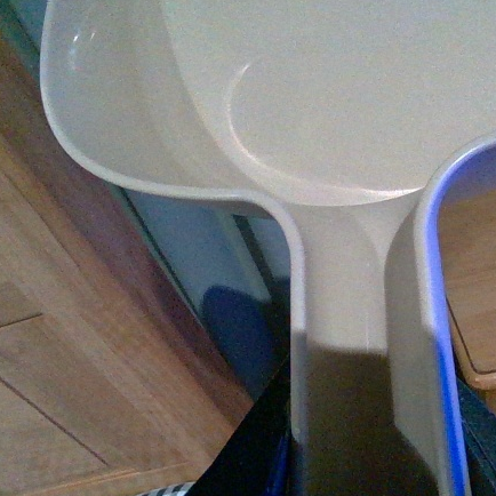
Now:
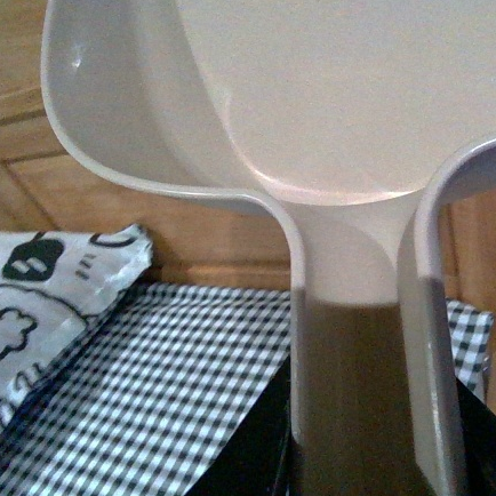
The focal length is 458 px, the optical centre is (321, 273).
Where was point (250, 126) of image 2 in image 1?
[248, 128]
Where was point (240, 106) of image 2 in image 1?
[237, 109]
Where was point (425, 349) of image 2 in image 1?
moved
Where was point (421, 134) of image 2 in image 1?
[417, 136]
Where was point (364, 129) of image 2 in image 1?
[360, 132]
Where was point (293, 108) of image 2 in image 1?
[290, 110]
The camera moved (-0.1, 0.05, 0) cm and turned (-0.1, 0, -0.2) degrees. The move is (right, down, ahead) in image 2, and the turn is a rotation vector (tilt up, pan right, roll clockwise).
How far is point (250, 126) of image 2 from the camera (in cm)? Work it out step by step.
Same point in image 1: (248, 128)
Lens distortion: small
With the camera's turn undone = (248, 128) rotated by (0.1, 0, 0.2) degrees = (248, 127)
Parallax in x = 248 − 250 = -2 px, too small to triangulate
Depth ≈ 19.5 cm
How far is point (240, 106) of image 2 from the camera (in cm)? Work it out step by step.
Same point in image 1: (237, 109)
Lens distortion: small
With the camera's turn undone = (237, 109) rotated by (0.1, 0, 0.2) degrees = (238, 108)
Parallax in x = 238 − 240 = -2 px, too small to triangulate
Depth ≈ 19.8 cm
